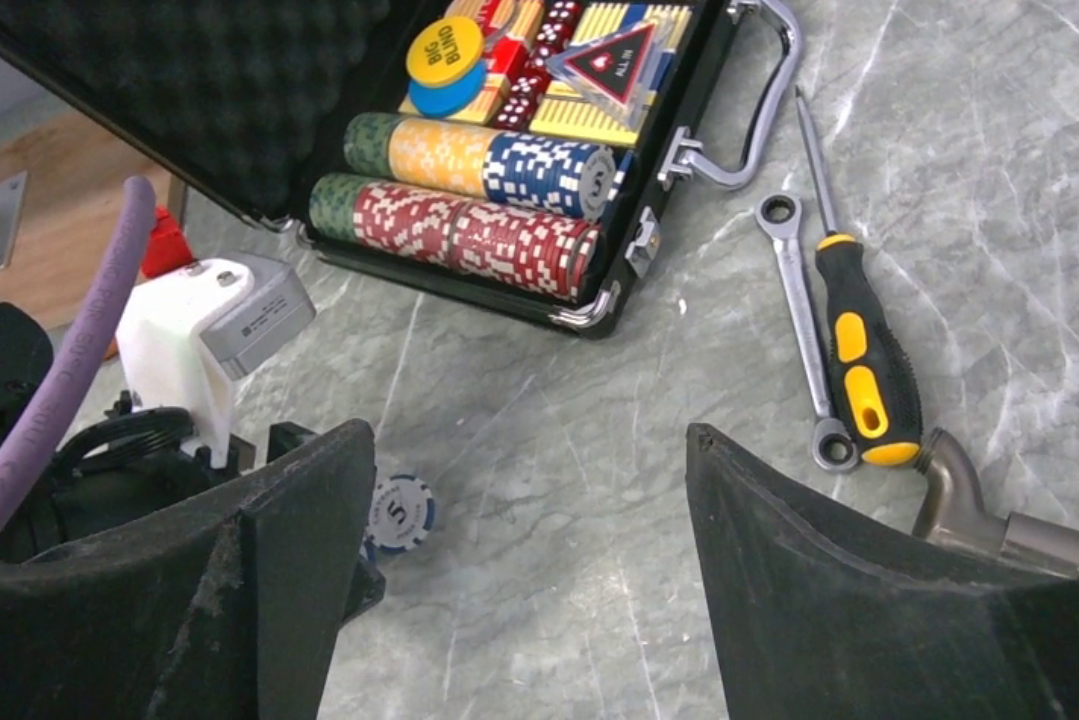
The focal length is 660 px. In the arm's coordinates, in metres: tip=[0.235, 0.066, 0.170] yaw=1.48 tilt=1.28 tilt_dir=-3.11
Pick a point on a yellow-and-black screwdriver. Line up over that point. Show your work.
Yellow-and-black screwdriver: pixel (872, 375)
Where the gripper would land: (675, 526)
Gap right in the picture ≈ 0.087 m
Gap up in the picture ≈ 0.051 m
Picture right, in the arm's axes = (cos(yaw), sin(yaw)) = (cos(1.48), sin(1.48)) = (0.091, 0.996)
Picture up, in the arm's axes = (-sin(yaw), cos(yaw)) = (-0.996, 0.091)
Move = gap right × picture right + gap up × picture up = 0.087 × (0.091, 0.996) + 0.051 × (-0.996, 0.091) = (-0.043, 0.091) m
Target = tip + move = (0.235, 0.066) + (-0.043, 0.091) = (0.192, 0.157) m
Length of the move = √((-0.043)² + 0.091²) = 0.101 m
Lined up before the move (within 0.02 m)? 0.101 ≥ 0.02, so no
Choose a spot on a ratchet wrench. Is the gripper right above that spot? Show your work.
Ratchet wrench: pixel (835, 455)
Where the gripper would land: (675, 526)
Gap right in the picture ≈ 0.070 m
Gap up in the picture ≈ 0.026 m
Picture right, in the arm's axes = (cos(yaw), sin(yaw)) = (cos(1.48), sin(1.48)) = (0.091, 0.996)
Picture up, in the arm's axes = (-sin(yaw), cos(yaw)) = (-0.996, 0.091)
Move = gap right × picture right + gap up × picture up = 0.070 × (0.091, 0.996) + 0.026 × (-0.996, 0.091) = (-0.020, 0.072) m
Target = tip + move = (0.235, 0.066) + (-0.020, 0.072) = (0.215, 0.138) m
Length of the move = √((-0.020)² + 0.072²) = 0.075 m
Lined up (within 0.02 m)? 0.075 ≥ 0.02, so no
